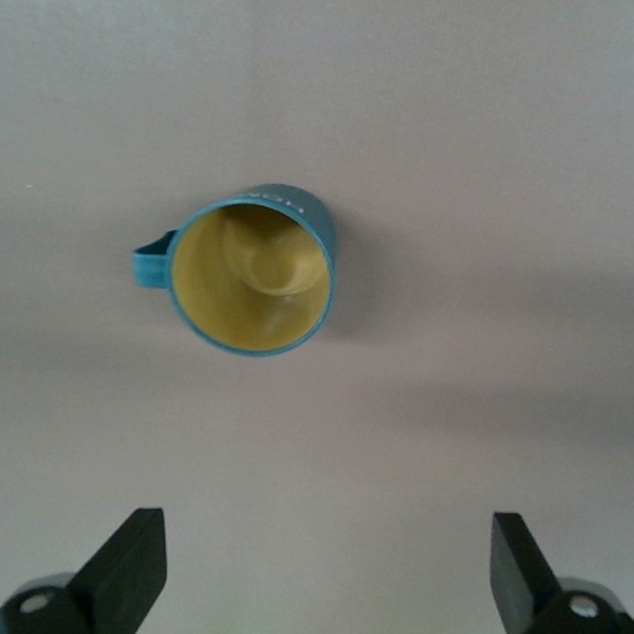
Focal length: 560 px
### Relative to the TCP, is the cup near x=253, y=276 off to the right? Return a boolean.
false

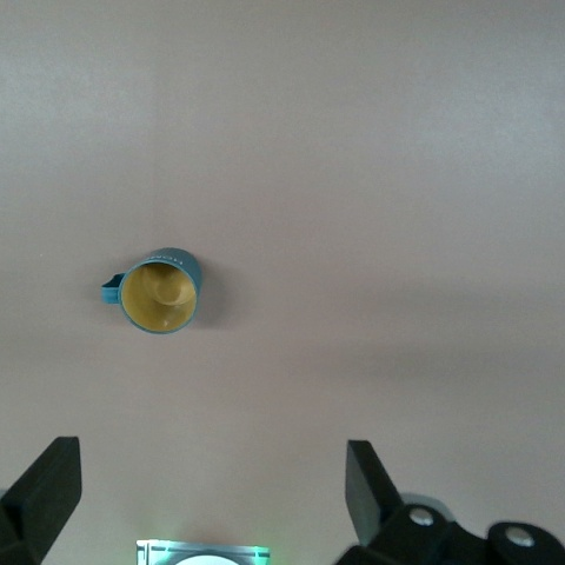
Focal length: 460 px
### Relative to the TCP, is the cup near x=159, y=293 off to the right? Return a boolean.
false

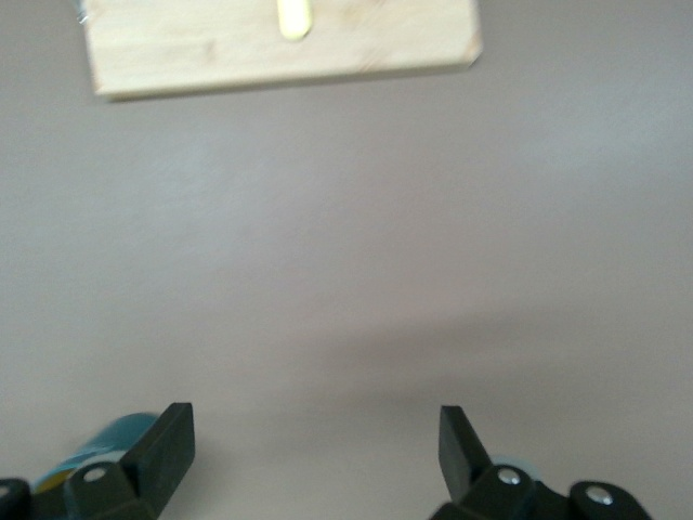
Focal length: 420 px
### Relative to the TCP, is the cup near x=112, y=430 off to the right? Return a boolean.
false

